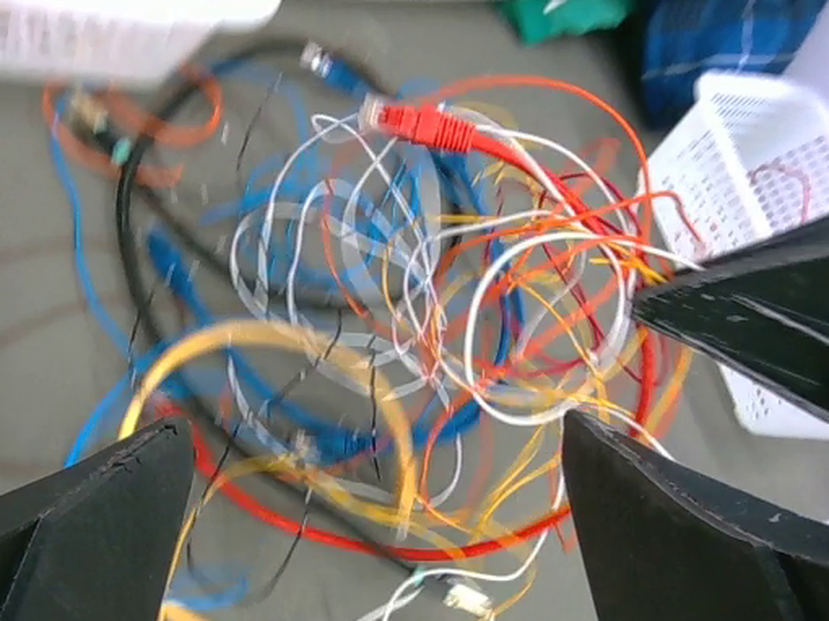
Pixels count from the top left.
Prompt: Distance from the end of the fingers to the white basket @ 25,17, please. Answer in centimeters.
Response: Looks like 25.0 centimetres.

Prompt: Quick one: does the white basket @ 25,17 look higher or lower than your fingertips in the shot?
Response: In the shot, the white basket @ 25,17 appears higher than the fingertips.

